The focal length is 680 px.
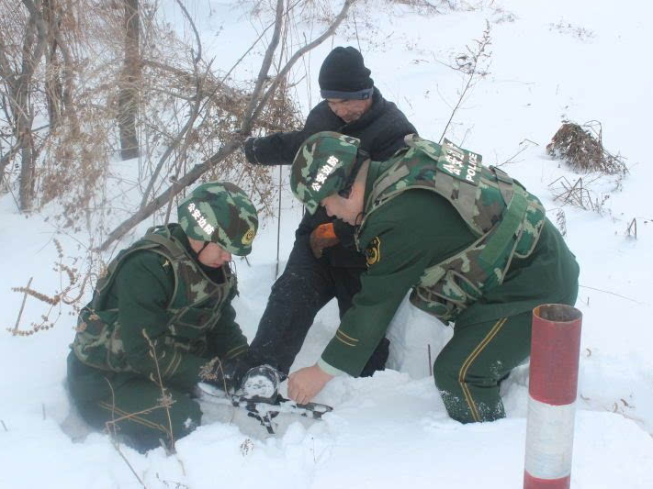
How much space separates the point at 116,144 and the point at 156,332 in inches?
92.1

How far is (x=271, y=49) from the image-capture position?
3.64m

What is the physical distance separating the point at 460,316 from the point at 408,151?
653 millimetres

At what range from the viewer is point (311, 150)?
2321mm

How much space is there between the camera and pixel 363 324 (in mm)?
2335

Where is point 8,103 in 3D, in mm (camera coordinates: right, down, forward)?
(-2061, -918, 4433)

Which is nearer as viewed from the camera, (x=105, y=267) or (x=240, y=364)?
(x=240, y=364)

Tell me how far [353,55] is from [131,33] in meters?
1.87

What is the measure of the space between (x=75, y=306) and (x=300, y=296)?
1.00 metres

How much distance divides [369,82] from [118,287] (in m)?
1.48

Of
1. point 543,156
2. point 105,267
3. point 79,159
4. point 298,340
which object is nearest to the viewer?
point 298,340

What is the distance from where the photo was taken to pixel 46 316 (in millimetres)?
3217

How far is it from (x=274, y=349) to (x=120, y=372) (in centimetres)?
60

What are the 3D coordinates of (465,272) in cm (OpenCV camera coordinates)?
(48, 10, 236)

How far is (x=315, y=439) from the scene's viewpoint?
7.54ft

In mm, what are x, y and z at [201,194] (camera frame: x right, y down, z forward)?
(-460, -186, 2510)

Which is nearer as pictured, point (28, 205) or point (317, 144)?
point (317, 144)

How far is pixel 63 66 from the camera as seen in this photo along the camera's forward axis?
4115 mm

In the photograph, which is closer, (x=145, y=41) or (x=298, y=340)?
(x=298, y=340)

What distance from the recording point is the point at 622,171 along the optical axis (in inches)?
205

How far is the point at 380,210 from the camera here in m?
2.28

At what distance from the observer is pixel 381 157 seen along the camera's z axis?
3.22m

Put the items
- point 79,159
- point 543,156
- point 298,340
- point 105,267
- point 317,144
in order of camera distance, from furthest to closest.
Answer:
point 543,156, point 79,159, point 105,267, point 298,340, point 317,144
